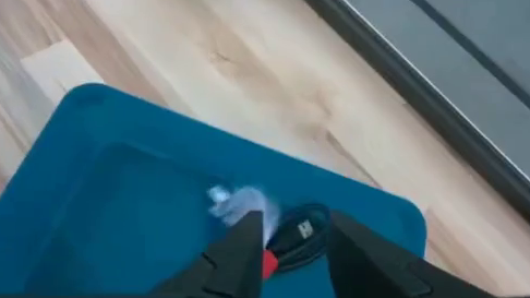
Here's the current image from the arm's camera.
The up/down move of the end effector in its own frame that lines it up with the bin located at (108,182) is 5.4 cm down.
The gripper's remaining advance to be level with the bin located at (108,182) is 15.4 cm.
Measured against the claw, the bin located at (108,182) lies left.
